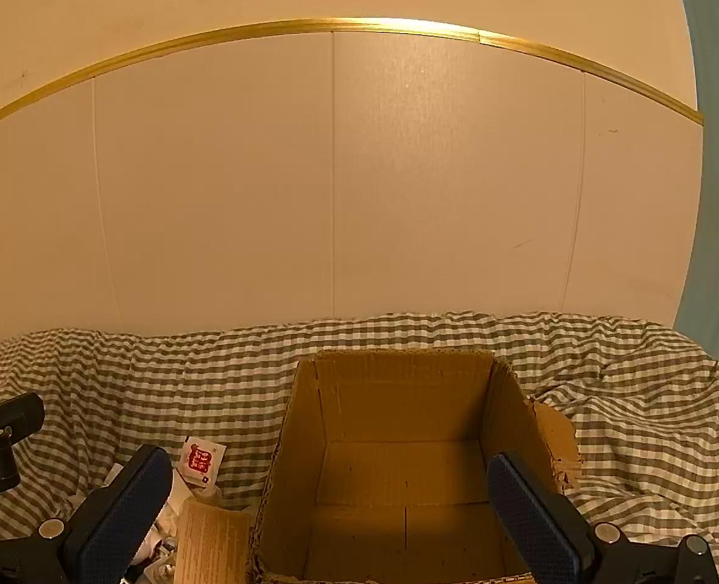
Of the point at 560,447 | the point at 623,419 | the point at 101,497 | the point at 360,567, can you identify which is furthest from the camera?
the point at 623,419

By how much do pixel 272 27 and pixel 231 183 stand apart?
0.796ft

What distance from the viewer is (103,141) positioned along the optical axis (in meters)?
0.466

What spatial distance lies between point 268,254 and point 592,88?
1.921 feet

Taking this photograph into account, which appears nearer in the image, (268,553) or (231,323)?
(268,553)

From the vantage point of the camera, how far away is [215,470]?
1.356 ft

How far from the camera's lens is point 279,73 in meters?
0.456

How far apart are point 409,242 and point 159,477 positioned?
0.493 metres

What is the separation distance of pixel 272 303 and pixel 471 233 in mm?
319

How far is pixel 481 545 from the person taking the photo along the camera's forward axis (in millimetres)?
323

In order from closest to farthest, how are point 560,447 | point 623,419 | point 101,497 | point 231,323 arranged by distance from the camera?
point 101,497
point 560,447
point 623,419
point 231,323

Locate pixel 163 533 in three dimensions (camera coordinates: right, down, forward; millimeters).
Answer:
(-201, 244, 292)

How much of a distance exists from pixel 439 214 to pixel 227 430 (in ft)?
1.373

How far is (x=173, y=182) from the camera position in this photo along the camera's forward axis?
0.502 metres

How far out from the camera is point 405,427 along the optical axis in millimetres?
445

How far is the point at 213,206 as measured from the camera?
519 mm

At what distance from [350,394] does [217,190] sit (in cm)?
34.2

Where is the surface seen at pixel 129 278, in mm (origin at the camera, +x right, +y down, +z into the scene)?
(-380, -33, 549)

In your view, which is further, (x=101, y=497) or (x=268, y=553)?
(x=268, y=553)

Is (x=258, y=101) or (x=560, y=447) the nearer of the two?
(x=560, y=447)

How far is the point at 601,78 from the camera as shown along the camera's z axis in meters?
0.448

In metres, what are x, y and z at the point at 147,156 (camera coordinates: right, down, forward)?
(-0.314, -0.215, 0.484)

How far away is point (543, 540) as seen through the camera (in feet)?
0.228
